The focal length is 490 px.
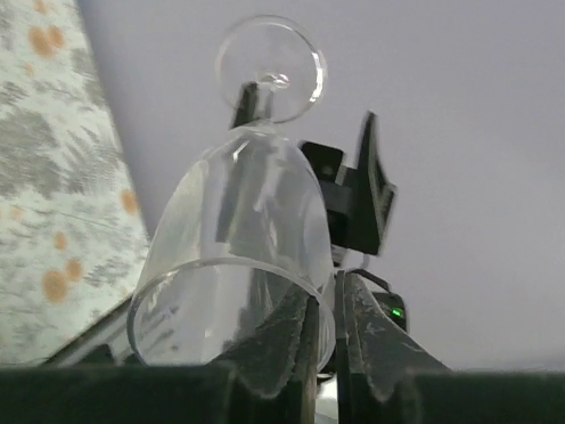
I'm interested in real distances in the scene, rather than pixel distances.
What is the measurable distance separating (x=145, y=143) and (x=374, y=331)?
0.752 m

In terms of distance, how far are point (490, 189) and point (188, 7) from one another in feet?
1.718

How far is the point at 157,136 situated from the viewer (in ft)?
2.598

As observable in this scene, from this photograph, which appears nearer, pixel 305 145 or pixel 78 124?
pixel 305 145

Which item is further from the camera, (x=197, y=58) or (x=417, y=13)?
(x=197, y=58)

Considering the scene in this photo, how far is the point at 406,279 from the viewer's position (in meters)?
0.763

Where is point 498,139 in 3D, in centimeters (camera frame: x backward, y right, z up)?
(-69.0, 31.8, 10.7)

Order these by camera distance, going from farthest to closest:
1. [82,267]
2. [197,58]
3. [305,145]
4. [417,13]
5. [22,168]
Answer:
[197,58]
[417,13]
[82,267]
[22,168]
[305,145]

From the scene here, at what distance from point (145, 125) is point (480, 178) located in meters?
0.521

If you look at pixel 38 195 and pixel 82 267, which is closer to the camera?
pixel 38 195

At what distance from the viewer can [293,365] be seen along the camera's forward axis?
78 millimetres

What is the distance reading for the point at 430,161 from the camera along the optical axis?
0.719 m

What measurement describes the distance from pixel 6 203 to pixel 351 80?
1.526 feet

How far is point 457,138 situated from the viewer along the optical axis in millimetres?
703

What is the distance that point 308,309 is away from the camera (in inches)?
4.28

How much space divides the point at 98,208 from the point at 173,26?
291mm

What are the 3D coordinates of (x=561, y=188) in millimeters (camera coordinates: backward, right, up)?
(-684, 414, 35)

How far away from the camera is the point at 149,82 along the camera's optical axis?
77.7 cm

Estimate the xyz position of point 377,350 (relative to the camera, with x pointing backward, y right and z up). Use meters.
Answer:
(-0.083, 0.017, -0.024)

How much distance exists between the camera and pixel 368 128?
0.844 ft

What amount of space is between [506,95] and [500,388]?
73.7cm

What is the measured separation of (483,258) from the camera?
2.397 feet

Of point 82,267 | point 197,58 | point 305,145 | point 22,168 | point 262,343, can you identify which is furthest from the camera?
point 197,58
